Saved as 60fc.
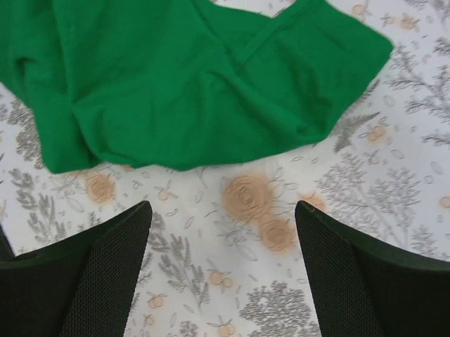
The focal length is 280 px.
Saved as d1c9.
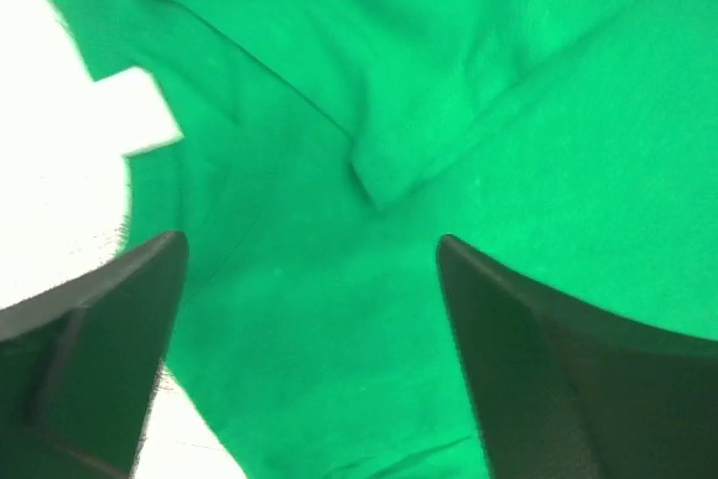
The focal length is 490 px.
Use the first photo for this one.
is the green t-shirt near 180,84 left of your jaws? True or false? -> True
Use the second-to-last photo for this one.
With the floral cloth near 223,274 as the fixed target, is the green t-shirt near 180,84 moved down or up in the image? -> Down
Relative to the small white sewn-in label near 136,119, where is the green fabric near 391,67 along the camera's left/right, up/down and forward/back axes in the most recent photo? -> 4.3 inches to the right; 0.7 inches up; 0.7 inches back
